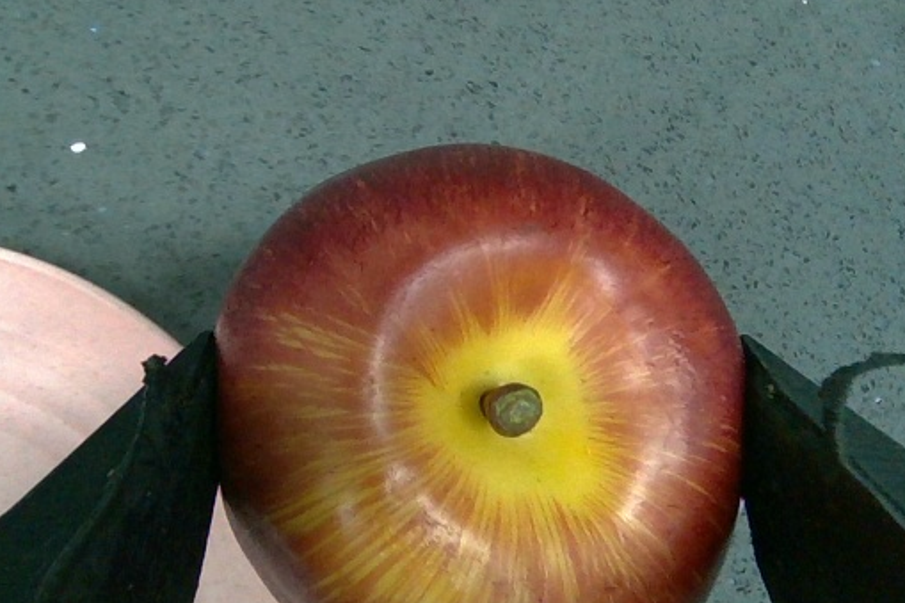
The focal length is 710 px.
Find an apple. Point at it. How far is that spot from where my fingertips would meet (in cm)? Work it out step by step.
Where the fingertips would meet: pixel (476, 363), depth ~ 10.2 cm
Apple: pixel (482, 374), depth ~ 8.5 cm
Ahead = object depth - fingertip depth = 8.5 - 10.2 = -1.7 cm
Right of the fingertips ~ -0.1 cm
Down from the fingertips ~ -0.2 cm
Straight-line distance = sqrt(ahead**2 + right**2 + down**2) = sqrt((-1.7)**2 + (-0.1)**2 + (-0.2)**2) = 1.7 cm
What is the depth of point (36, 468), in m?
0.172
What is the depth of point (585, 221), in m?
0.091
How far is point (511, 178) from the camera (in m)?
0.094
